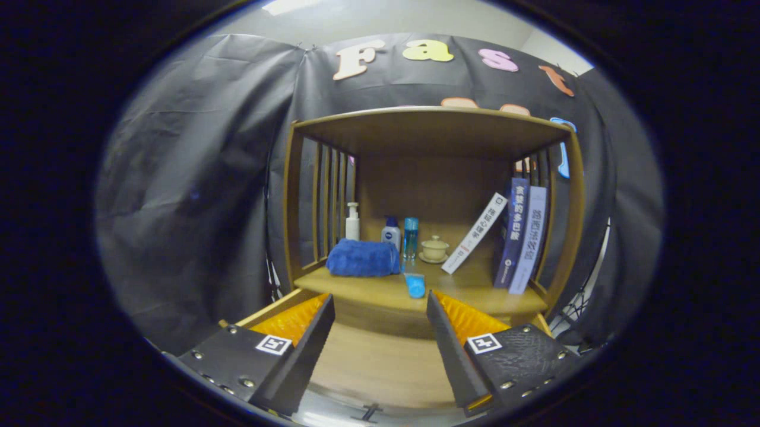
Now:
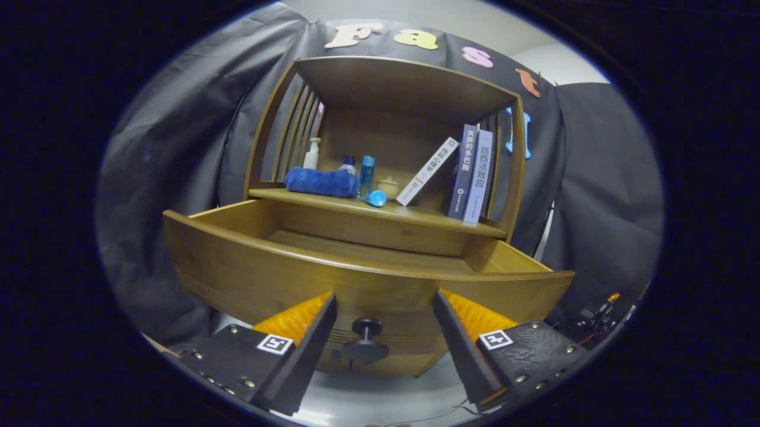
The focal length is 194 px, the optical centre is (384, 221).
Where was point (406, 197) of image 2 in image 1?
[452, 265]
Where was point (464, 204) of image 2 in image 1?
[511, 275]
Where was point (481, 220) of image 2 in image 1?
[528, 286]
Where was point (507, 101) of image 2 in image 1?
[559, 136]
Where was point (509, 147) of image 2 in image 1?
[564, 171]
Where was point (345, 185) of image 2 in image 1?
[386, 265]
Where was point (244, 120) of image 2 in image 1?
[277, 181]
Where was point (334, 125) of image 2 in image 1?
[369, 179]
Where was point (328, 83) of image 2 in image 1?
[347, 140]
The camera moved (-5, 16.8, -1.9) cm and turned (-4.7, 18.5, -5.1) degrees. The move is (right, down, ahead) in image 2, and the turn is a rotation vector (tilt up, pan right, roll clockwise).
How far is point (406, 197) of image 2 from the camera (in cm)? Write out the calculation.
In image 1: (452, 265)
Lens distortion: too large to triangulate
Estimated depth ≈ 50.5 cm
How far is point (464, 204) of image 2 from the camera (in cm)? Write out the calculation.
In image 1: (511, 275)
Lens distortion: too large to triangulate
Estimated depth ≈ 42.8 cm
